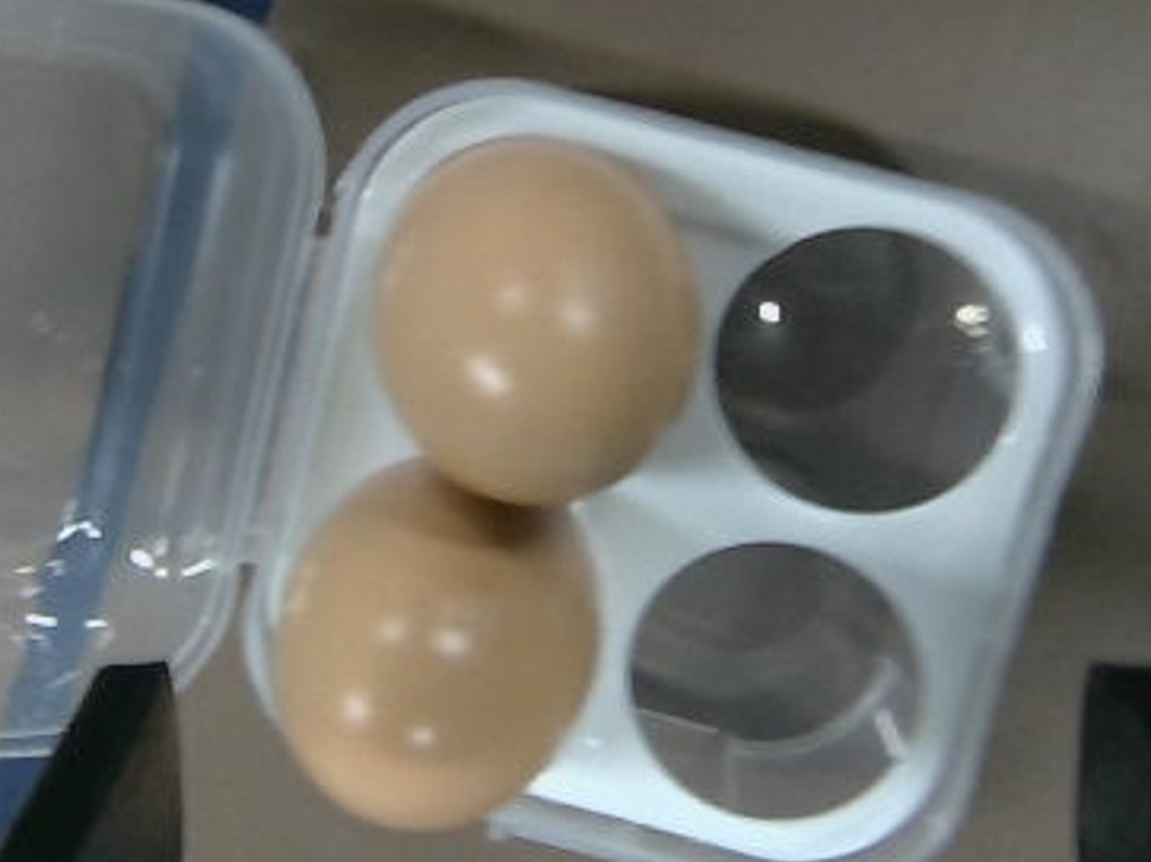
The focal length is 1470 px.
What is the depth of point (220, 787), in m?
0.248
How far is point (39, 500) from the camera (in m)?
0.241
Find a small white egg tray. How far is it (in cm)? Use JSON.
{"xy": [1038, 421], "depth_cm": 20.2}
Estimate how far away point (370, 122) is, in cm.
23.0
